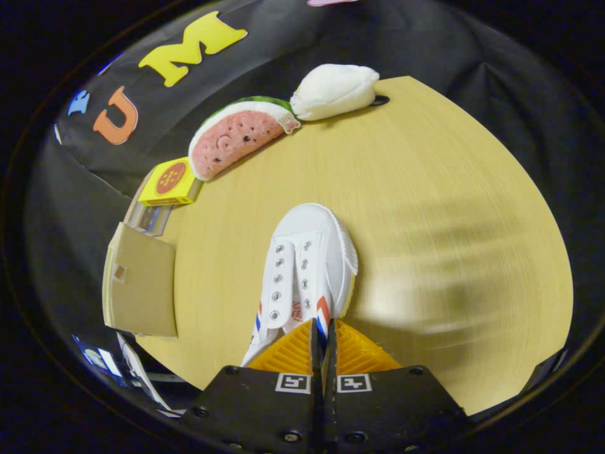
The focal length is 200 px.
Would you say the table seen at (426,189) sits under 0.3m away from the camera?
Yep.
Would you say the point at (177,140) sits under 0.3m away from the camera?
Nope.
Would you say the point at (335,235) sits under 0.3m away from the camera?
Yep.
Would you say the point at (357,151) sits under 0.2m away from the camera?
Nope.
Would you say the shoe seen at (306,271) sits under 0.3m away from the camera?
Yep.
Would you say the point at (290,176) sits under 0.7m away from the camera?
Yep.
